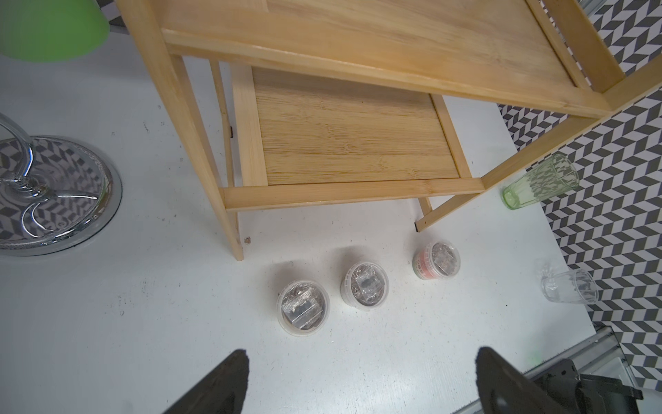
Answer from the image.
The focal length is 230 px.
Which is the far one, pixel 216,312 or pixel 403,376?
Pixel 403,376.
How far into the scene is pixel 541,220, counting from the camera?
64.6 cm.
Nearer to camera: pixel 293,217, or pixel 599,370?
Pixel 293,217.
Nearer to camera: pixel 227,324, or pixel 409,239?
Pixel 227,324.
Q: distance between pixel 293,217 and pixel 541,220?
67.5 cm.
